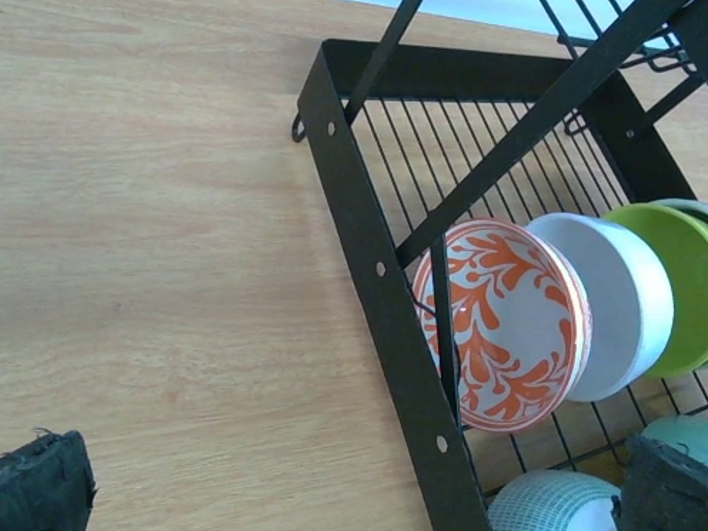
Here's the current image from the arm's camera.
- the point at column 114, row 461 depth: 26.6 centimeters
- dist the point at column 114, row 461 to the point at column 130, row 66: 25.5 centimeters
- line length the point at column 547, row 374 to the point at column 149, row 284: 22.5 centimeters
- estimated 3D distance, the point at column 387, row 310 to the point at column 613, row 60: 16.7 centimeters
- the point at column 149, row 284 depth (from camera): 31.1 centimeters
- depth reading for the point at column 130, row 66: 37.3 centimeters
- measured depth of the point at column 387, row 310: 30.2 centimeters
